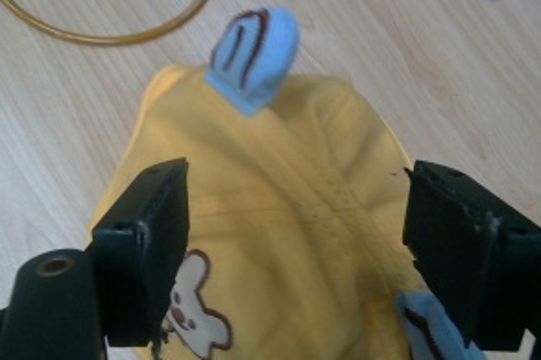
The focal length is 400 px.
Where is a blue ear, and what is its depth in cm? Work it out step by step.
Location: (253, 48)
Edges: (229, 99), (279, 8)
Size in the image = sqrt((279 - 229)**2 + (99 - 8)**2) = 104 px
Real size ~ 3.4 cm
Depth = focal length * real size / size in the image = 400 * 3.4 / 104 = 13.1 cm
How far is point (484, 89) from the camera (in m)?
0.304
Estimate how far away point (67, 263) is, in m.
0.068
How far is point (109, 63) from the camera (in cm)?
25.7
